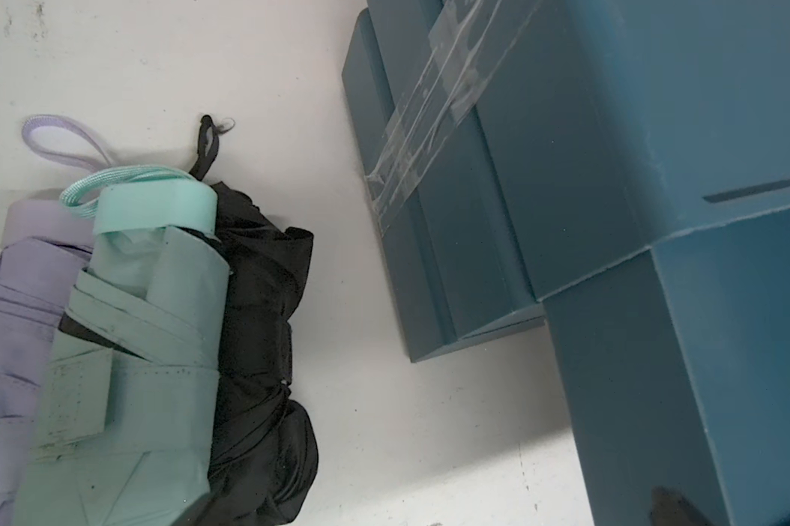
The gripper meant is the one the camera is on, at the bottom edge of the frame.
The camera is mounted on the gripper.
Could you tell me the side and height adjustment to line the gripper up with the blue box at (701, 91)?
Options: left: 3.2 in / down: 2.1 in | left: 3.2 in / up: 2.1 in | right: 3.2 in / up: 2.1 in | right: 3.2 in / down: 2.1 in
right: 3.2 in / up: 2.1 in
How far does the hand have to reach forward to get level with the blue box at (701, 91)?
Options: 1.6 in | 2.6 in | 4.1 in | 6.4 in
4.1 in
